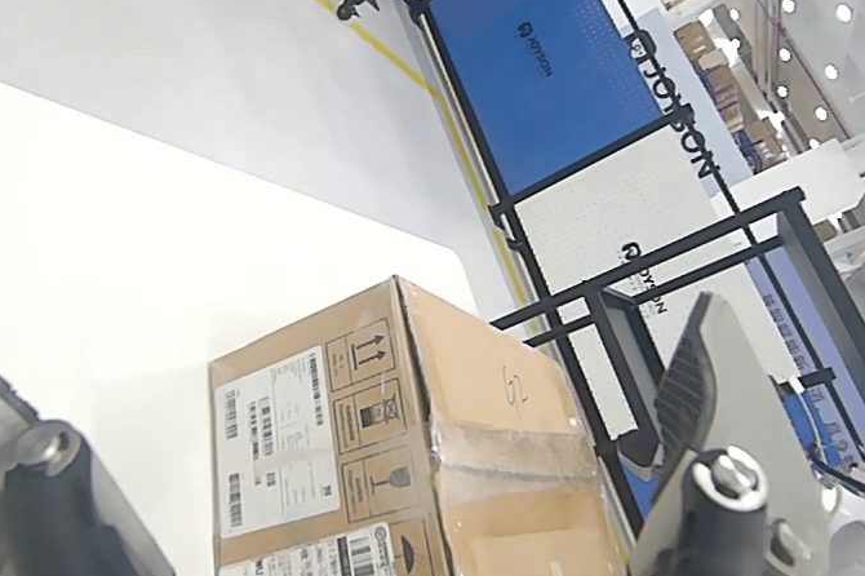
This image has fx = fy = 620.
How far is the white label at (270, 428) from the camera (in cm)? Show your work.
Real span: about 9.7 cm
Opposite edges: (264, 368), (280, 524)
Span in pixels = sqrt((280 - 264)^2 + (524 - 368)^2) = 157 px
Depth = focal length * real span / span in pixels = 620 * 9.7 / 157 = 38.3 cm
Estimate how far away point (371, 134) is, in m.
2.592
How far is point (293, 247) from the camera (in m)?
0.602
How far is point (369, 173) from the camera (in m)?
2.431
